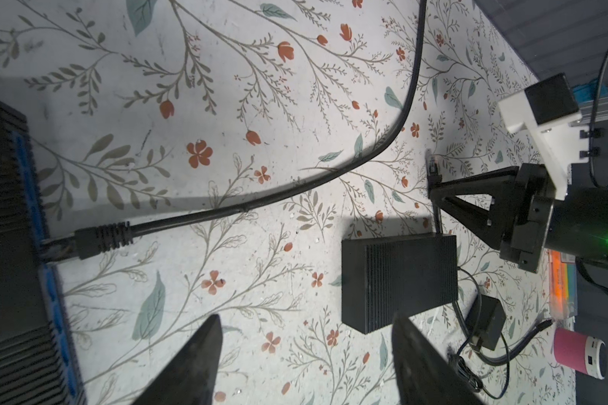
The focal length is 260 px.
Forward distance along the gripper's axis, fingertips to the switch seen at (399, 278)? 10.5 centimetres from the fingertips.
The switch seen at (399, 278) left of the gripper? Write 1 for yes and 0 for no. 0
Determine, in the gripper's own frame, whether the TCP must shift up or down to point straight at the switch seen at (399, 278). Move down.
